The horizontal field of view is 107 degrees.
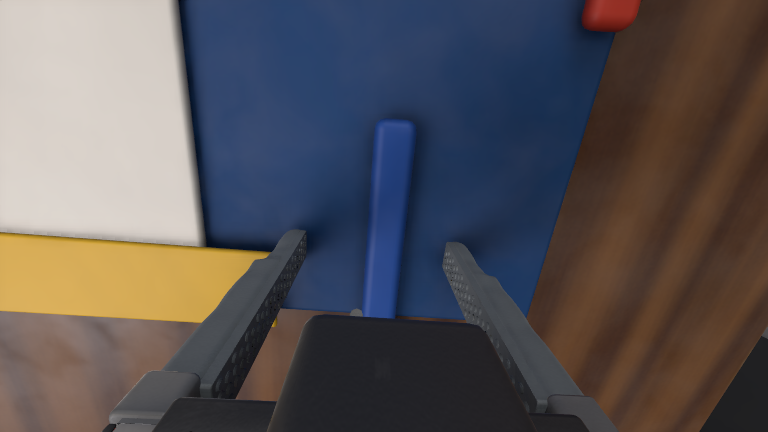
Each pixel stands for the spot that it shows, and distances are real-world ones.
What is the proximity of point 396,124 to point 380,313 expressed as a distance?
0.351 feet

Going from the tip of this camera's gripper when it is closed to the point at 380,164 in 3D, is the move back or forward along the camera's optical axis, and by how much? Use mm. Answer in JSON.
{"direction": "back", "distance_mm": 27}

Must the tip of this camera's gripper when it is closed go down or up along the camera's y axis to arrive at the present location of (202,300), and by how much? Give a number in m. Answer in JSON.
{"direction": "down", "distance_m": 0.029}

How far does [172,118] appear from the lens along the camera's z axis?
0.136 meters

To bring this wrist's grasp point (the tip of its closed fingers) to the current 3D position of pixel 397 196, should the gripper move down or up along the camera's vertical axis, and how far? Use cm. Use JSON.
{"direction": "up", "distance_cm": 2.9}

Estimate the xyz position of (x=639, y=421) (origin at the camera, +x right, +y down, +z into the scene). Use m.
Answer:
(0.209, 0.168, 0.234)

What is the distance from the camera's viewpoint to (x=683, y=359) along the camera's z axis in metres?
0.213

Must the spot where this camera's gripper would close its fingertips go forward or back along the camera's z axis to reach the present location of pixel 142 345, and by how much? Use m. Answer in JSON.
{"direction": "forward", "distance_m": 0.028}

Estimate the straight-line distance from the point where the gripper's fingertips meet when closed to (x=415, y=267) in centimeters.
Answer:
2.7

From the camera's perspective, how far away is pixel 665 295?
0.194 m

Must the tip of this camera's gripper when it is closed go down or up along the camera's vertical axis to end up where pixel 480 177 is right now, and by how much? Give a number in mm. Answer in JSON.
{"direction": "up", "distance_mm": 40}

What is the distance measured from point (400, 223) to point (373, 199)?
0.019 meters

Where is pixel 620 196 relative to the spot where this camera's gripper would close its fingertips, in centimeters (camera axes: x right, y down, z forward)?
(14.5, -3.1, 0.2)

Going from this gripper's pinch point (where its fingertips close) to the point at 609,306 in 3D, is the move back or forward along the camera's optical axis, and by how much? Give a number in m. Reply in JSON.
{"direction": "forward", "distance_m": 0.028}

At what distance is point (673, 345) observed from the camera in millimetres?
208

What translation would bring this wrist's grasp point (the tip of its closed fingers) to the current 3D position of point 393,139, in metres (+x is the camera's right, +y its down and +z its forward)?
(0.009, -0.056, -0.031)

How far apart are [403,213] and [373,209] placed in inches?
0.62

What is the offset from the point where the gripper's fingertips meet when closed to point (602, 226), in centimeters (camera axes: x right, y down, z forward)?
(13.9, -1.3, 0.8)

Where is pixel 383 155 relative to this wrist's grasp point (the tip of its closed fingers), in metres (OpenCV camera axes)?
(0.004, -0.049, -0.028)

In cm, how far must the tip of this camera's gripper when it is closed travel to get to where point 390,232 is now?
2.0
